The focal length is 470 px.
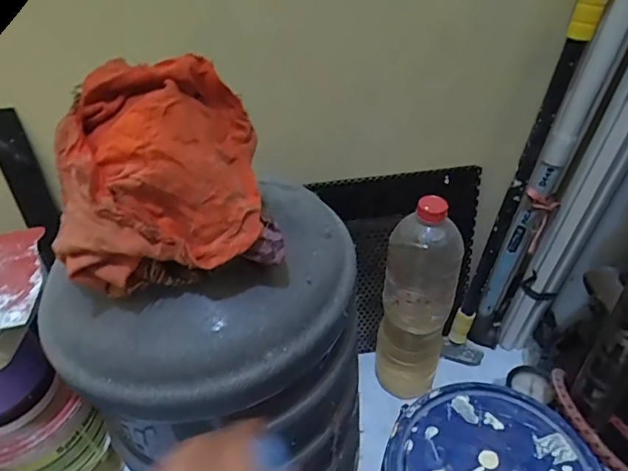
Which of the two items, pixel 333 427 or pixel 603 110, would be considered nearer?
pixel 333 427

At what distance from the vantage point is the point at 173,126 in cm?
28.1

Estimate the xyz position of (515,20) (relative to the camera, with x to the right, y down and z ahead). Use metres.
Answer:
(0.202, -0.215, 0.471)

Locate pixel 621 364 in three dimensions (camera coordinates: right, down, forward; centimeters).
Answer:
(24.4, 10.2, 37.2)

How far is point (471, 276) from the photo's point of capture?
2.217ft

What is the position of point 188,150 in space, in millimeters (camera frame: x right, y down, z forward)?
(-75, -51, 282)

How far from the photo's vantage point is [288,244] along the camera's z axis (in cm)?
36.3

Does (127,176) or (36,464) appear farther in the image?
(36,464)

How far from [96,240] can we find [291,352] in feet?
0.48

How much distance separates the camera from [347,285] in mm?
375

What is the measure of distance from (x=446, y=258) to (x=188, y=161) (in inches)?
12.90

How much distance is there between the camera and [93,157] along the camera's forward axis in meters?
0.28

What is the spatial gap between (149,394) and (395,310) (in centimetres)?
33.3

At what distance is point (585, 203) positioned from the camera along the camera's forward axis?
55.7 cm

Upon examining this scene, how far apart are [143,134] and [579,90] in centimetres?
43.5

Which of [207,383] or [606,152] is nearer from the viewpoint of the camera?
[207,383]

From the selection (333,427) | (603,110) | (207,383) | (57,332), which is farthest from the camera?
(603,110)

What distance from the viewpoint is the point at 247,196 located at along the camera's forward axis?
30.6cm

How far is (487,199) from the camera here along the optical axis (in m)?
0.61

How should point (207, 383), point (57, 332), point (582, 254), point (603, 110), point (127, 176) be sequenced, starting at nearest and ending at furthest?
1. point (127, 176)
2. point (207, 383)
3. point (57, 332)
4. point (603, 110)
5. point (582, 254)

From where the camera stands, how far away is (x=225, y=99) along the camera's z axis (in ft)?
1.03

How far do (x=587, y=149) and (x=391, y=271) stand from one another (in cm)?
25.4

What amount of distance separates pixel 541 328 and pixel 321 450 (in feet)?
1.39
